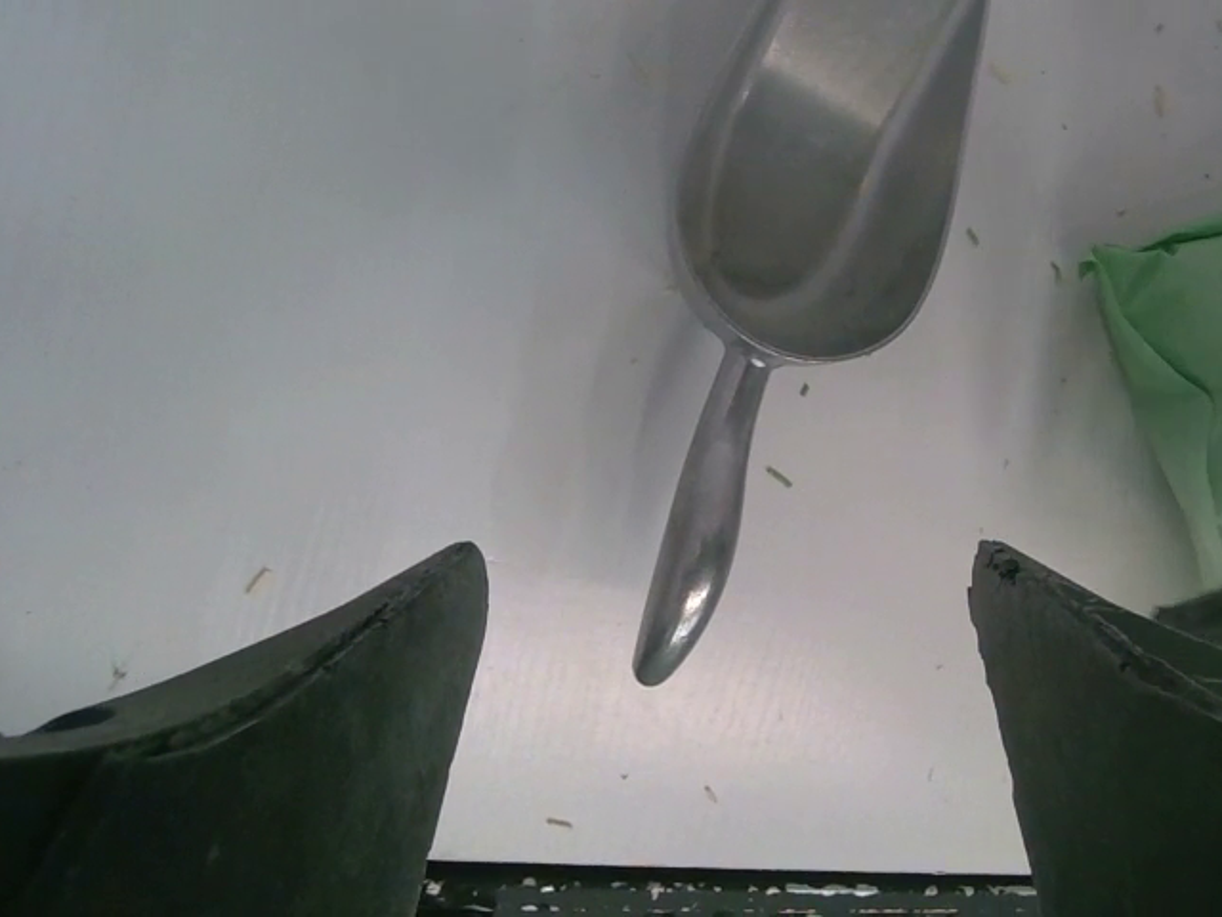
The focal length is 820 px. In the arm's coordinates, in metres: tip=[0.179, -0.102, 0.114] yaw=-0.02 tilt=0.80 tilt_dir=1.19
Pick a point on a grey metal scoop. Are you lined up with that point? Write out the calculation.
Grey metal scoop: pixel (823, 153)
Where the gripper would land if it went straight down: (607, 473)
Error right in the picture ≈ 0.070 m
Error up in the picture ≈ 0.098 m
Picture right, in the arm's axes = (cos(yaw), sin(yaw)) = (cos(-0.02), sin(-0.02)) = (1.000, -0.020)
Picture up, in the arm's axes = (-sin(yaw), cos(yaw)) = (0.020, 1.000)
Move = error right × picture right + error up × picture up = 0.070 × (1.000, -0.020) + 0.098 × (0.020, 1.000) = (0.072, 0.097) m
New position = tip + move = (0.179, -0.102) + (0.072, 0.097) = (0.251, -0.005) m
Length of the move = √(0.072² + 0.097²) = 0.121 m
Lined up (within 0.02 m)? 0.121 ≥ 0.02, so no
